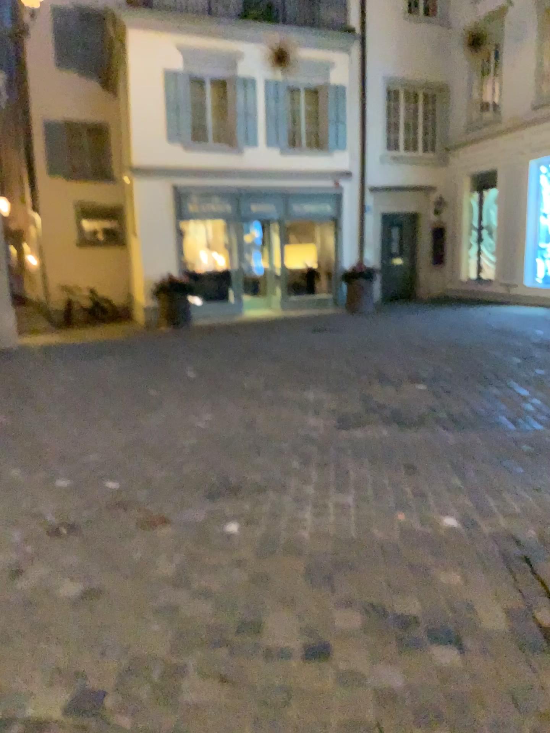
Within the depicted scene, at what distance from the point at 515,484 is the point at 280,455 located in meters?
1.40

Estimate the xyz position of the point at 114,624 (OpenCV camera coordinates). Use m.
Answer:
(-0.56, 0.94, 2.17)

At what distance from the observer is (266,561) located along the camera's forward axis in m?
2.55

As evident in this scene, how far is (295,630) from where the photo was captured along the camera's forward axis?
2107 millimetres

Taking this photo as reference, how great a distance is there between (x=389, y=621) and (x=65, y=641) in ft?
3.65

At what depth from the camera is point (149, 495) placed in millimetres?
3295

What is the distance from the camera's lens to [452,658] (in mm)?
1945

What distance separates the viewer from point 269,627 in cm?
213

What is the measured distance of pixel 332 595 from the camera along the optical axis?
2.30m

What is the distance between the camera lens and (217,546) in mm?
2691

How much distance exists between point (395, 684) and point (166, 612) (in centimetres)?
85

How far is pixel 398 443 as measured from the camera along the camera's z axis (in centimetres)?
408

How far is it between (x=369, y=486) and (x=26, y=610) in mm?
1797

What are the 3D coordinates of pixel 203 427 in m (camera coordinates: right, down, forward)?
(-0.53, 0.52, 4.64)

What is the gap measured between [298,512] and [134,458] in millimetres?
1370

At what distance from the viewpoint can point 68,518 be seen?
9.91 ft

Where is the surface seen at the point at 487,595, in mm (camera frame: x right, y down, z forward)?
(788, 877, 2271)
